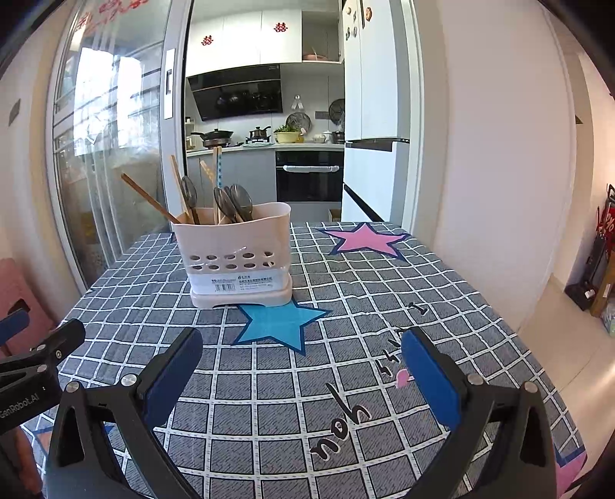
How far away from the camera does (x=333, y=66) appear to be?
1631 millimetres

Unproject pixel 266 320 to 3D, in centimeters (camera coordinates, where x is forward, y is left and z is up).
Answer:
(30.5, 4.5, -7.7)

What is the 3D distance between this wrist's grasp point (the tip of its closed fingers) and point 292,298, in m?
0.222

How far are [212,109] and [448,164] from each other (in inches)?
94.19

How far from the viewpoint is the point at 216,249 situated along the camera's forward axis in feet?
0.933

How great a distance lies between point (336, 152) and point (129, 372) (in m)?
2.001

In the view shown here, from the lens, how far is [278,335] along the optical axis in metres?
0.280

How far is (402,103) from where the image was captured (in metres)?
0.525

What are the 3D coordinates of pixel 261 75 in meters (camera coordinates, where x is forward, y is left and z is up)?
(1.632, 0.355, 1.704)

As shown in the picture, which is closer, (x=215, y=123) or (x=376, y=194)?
(x=376, y=194)

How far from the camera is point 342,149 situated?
179.7 centimetres

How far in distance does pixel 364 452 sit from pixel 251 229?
0.263 meters

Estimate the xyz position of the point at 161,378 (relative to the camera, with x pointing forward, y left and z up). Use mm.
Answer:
(64, 48, -40)

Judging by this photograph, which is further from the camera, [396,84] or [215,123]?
[215,123]

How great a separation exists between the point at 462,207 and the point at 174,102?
764 mm

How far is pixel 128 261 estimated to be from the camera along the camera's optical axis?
0.468 m

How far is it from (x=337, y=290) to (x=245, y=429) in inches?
9.61

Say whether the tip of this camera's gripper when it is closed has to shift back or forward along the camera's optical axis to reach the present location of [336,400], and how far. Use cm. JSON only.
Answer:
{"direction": "forward", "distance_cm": 6.8}

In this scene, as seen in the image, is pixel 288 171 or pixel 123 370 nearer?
pixel 123 370

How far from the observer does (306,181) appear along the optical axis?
1.935 m

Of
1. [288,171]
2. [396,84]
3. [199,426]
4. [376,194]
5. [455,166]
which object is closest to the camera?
[199,426]

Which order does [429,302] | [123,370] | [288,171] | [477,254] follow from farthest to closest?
[288,171] > [477,254] > [429,302] > [123,370]

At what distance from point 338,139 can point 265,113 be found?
80.0 centimetres

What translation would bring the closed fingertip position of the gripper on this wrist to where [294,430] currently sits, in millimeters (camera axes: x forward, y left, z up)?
(41, 7, -112)

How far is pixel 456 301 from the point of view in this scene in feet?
1.049

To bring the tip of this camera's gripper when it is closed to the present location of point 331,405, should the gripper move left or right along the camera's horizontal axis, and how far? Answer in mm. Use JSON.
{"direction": "right", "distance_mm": 27}

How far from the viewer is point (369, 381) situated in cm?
21.5
